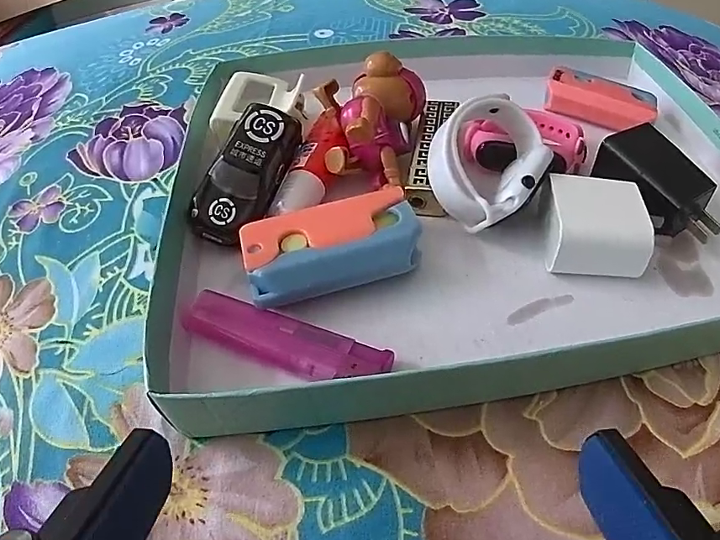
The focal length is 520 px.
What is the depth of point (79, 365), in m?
0.188
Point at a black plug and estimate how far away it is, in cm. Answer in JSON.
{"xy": [675, 188], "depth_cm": 20.2}
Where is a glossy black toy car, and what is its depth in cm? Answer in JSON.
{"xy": [240, 184], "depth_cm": 21.3}
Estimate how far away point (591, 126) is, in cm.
27.9
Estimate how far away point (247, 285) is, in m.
0.212
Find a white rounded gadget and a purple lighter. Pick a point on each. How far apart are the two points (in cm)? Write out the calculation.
White rounded gadget: at (479, 207), depth: about 20.5 cm
Purple lighter: at (278, 340), depth: about 18.3 cm
Gap in the image plane: about 9.3 cm
Depth gap = 20.5 - 18.3 = 2.2 cm
Straight-line distance = sqrt(gap in the image plane^2 + depth gap^2) = sqrt(9.3^2 + 2.2^2) = 9.6 cm
